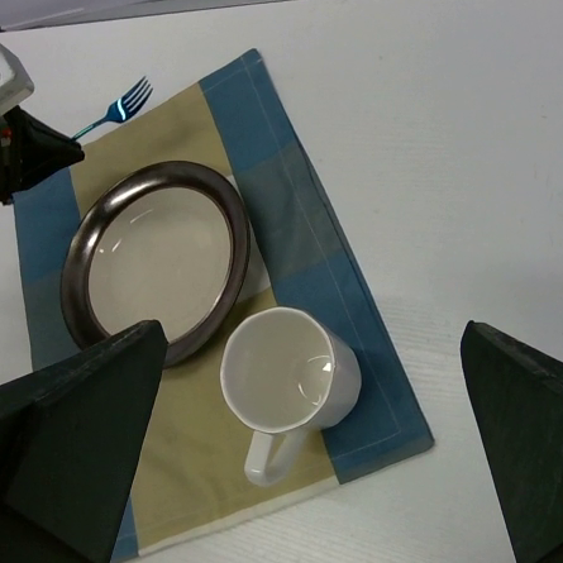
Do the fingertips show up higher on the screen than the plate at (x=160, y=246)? no
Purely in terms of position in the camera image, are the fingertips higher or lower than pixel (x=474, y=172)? lower
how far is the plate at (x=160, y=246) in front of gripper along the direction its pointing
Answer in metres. 0.271
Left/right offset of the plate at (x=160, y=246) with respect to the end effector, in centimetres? left by 15.9
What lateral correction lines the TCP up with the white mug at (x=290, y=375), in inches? left by 0.6
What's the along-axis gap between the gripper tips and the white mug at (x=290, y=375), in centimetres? 11.6
